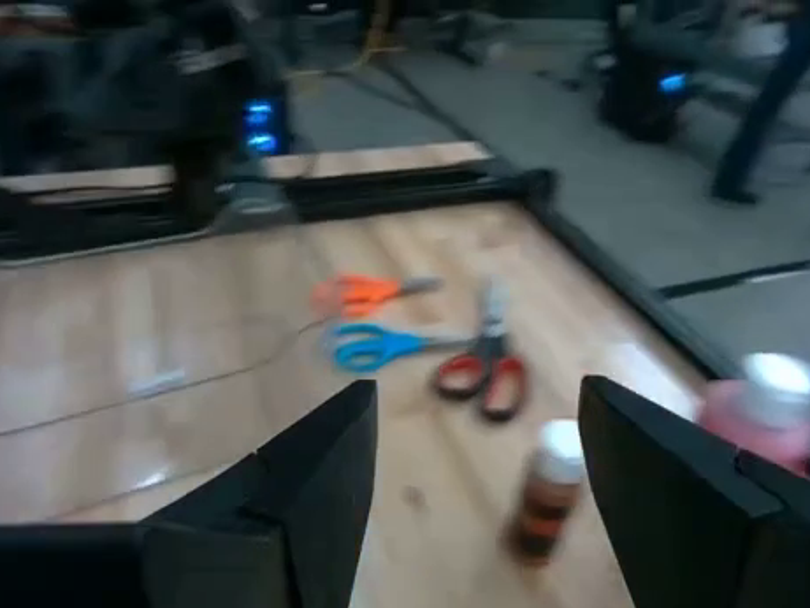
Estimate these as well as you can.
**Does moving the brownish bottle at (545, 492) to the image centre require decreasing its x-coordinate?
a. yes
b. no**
a. yes

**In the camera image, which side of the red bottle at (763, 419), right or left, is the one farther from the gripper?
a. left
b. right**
b. right

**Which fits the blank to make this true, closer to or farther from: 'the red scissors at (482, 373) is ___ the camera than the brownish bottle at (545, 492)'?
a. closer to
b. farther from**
b. farther from

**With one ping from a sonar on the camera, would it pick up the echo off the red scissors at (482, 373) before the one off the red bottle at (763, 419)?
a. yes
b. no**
b. no

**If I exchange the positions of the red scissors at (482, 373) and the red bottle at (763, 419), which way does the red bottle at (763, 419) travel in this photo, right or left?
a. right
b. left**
b. left

